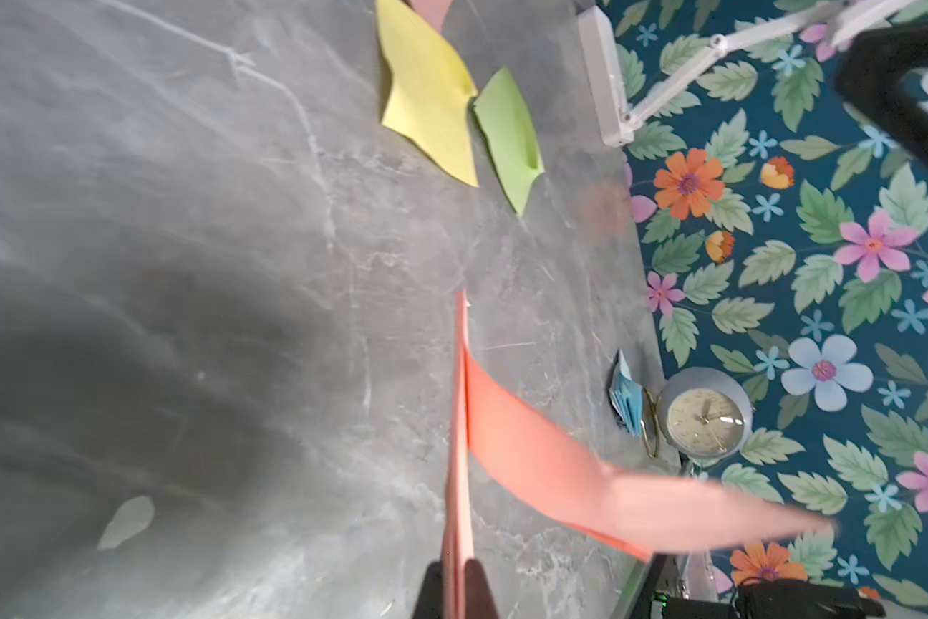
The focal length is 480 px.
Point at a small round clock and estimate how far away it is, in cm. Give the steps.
Position in the image: (703, 400)
Endpoints: (676, 447), (733, 378)
Span in pixels = √((733 - 676)² + (447 - 378)²) = 89 px
True span ≈ 8.8 cm
Depth = focal length · true span / span in pixels = 480 · 8.8 / 89 = 47.5 cm
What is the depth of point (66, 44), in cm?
12.3
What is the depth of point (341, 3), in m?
0.216
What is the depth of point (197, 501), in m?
0.131
